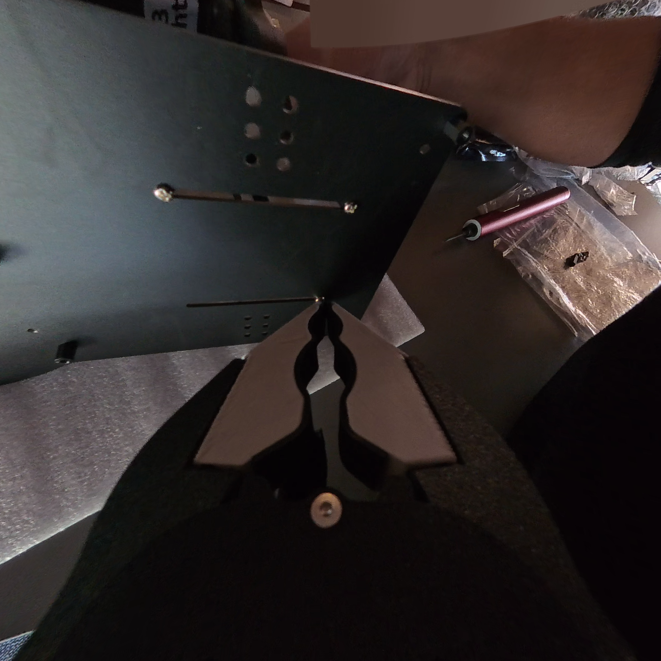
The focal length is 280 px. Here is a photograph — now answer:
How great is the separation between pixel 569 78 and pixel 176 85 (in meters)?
0.264

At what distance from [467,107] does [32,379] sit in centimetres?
32.2

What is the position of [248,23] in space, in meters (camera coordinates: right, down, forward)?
(-0.041, -0.154, 0.139)

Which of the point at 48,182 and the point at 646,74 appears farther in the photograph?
the point at 646,74

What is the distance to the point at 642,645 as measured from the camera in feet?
0.386

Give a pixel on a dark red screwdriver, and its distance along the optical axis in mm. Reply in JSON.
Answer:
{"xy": [518, 218], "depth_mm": 280}

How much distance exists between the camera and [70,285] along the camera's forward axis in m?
0.107

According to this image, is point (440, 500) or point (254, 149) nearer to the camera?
point (440, 500)

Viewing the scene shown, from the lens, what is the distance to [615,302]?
0.278 m

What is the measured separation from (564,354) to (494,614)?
0.266 metres

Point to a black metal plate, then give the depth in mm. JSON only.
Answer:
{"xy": [143, 172], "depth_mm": 81}

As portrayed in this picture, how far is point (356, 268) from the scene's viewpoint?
14.2 centimetres

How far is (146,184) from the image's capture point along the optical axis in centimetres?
8.4

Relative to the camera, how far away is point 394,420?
7.4 centimetres

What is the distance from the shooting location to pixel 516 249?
0.277m

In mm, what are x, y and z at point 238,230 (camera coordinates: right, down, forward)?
(-35, -38, 107)

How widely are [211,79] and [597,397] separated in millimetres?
241

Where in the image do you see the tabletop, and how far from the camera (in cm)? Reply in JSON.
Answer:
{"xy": [461, 321], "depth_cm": 22.6}

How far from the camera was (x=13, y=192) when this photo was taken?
3.01 inches

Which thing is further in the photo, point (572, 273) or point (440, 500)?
point (572, 273)
